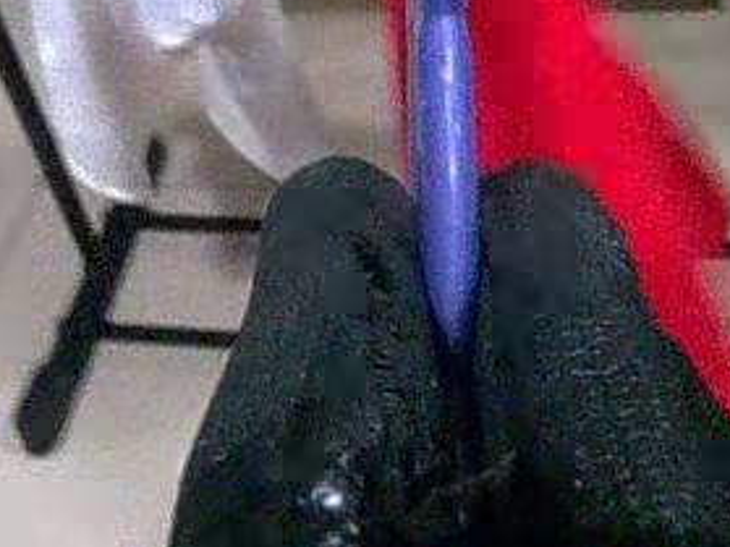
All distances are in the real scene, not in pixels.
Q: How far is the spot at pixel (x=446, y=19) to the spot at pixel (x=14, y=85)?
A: About 807 mm.
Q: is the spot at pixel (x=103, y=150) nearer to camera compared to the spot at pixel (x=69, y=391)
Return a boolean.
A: True
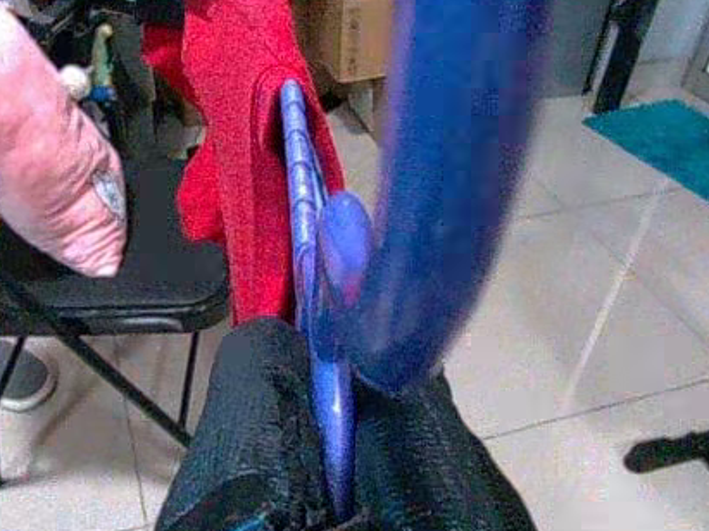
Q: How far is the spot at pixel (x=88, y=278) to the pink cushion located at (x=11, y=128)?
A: About 211 mm.
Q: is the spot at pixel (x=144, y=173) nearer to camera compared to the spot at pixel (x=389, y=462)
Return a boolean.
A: False
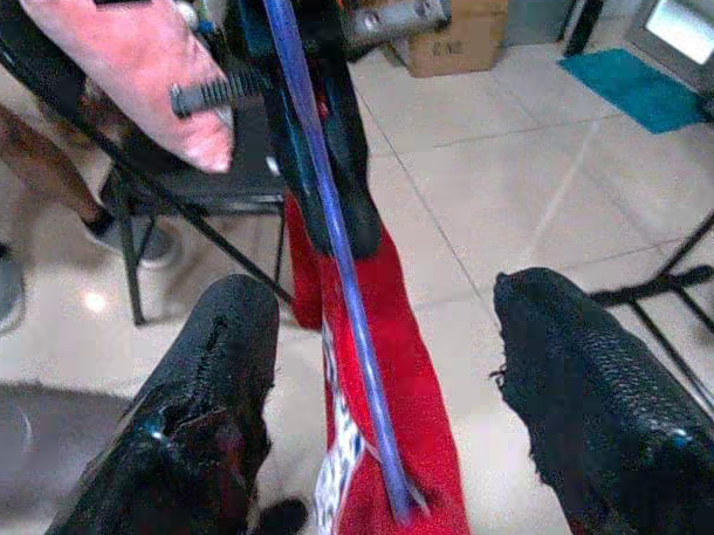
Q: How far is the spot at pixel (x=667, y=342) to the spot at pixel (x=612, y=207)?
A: About 420 mm.
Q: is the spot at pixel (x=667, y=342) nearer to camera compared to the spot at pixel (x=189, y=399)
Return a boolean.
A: False
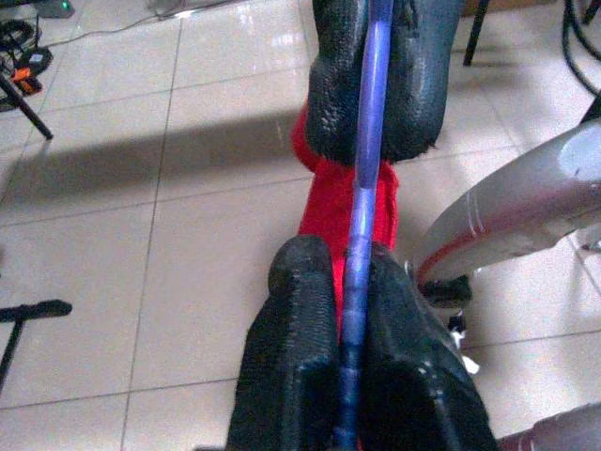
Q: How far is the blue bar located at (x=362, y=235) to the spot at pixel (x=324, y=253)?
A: About 10 mm.
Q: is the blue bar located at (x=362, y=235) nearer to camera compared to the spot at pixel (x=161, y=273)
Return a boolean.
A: True
